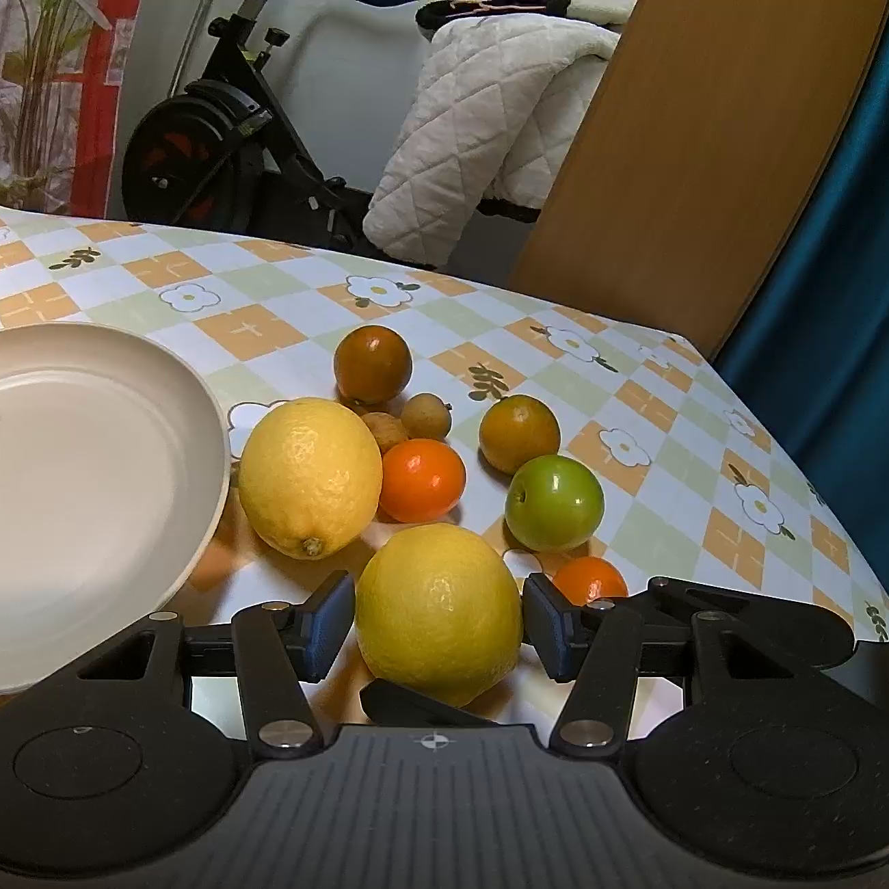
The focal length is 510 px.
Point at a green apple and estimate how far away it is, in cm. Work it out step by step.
Location: (554, 503)
Opposite edges: (542, 553), (566, 457)
Size in the image = sqrt((566 - 542)^2 + (553 - 457)^2) = 99 px
Real size ≈ 4.6 cm
Depth = focal length * real size / size in the image = 510 * 4.6 / 99 = 23.7 cm
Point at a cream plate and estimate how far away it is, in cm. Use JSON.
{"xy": [107, 520], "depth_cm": 17.0}
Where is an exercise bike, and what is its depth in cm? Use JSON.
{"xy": [223, 158], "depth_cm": 92.5}
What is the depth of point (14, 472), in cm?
16.4
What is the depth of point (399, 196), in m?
0.737
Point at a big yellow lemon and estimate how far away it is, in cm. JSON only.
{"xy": [440, 613], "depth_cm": 13.9}
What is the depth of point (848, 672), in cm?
10.8
